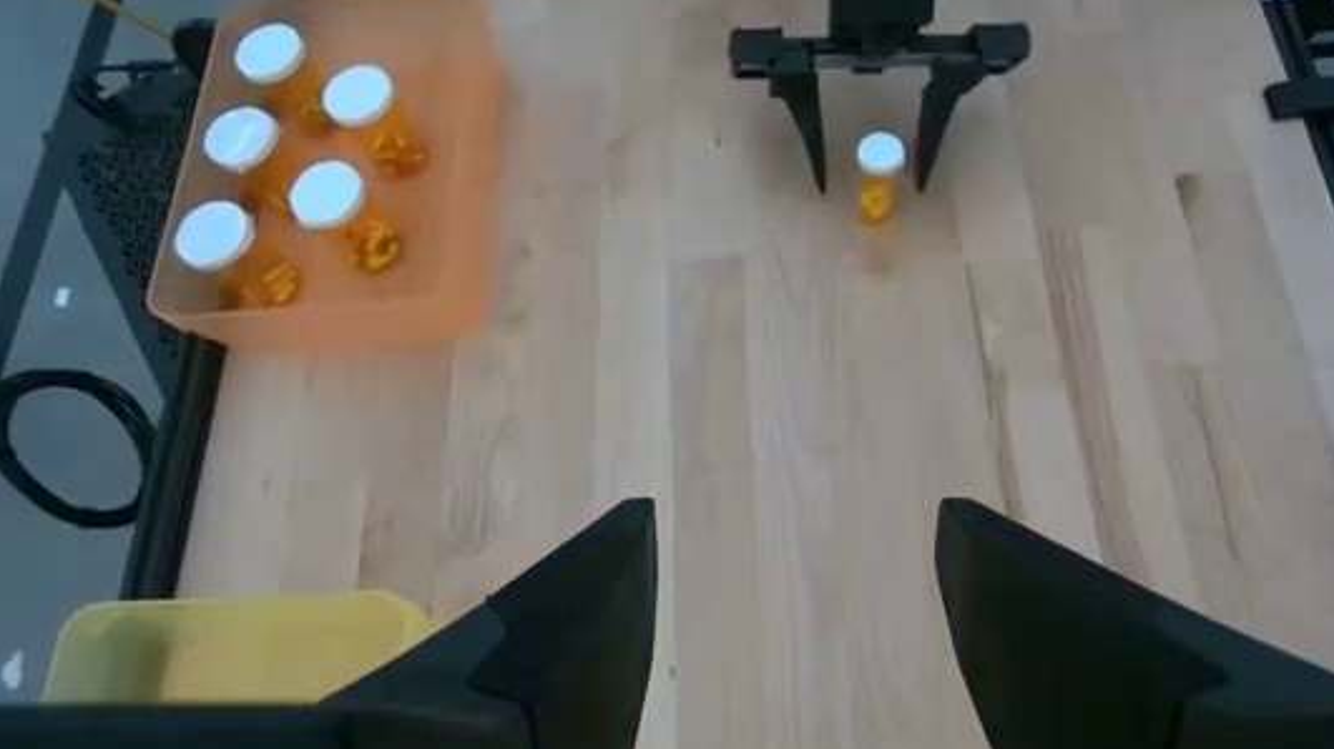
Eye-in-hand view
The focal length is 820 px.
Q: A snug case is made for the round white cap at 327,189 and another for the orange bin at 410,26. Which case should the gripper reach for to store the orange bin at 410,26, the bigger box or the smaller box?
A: the bigger box
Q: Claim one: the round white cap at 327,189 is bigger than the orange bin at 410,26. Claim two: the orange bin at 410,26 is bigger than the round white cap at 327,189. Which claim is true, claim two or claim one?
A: claim two
